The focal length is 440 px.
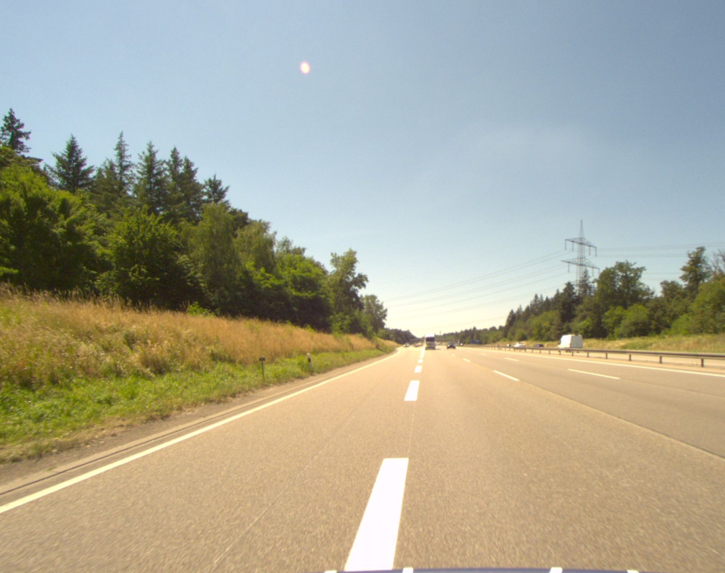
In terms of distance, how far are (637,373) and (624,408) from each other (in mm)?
10199

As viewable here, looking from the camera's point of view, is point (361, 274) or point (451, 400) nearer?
point (451, 400)

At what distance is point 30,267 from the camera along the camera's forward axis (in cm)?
3042

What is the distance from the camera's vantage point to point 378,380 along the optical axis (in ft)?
62.8

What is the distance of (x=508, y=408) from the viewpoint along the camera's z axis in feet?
32.2

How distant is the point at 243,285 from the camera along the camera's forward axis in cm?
4646

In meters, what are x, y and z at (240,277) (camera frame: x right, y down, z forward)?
(-11.54, -0.65, 44.62)

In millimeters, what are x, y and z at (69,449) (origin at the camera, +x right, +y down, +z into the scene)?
(-4465, 2536, 6982)

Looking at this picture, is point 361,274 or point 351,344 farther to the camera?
point 361,274

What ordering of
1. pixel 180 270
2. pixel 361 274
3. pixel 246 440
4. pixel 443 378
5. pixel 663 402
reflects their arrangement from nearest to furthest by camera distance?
pixel 246 440
pixel 663 402
pixel 443 378
pixel 180 270
pixel 361 274

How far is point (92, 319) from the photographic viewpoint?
13.6 metres

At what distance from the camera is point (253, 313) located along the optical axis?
53.5m

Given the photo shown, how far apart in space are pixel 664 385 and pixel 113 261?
3974 cm

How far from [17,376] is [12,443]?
2.30 metres

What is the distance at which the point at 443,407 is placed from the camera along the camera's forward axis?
10497mm

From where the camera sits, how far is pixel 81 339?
486 inches

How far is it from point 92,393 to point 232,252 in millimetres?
36491

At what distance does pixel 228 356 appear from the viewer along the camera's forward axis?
1798 cm

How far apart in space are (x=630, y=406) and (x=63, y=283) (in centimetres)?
3513

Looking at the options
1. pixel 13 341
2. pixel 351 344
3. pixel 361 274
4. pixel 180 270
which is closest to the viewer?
pixel 13 341

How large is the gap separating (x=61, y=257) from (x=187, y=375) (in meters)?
22.6

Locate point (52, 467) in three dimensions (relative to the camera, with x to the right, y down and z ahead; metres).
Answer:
(-4.31, 2.56, 6.34)

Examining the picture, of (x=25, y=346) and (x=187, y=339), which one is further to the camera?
(x=187, y=339)
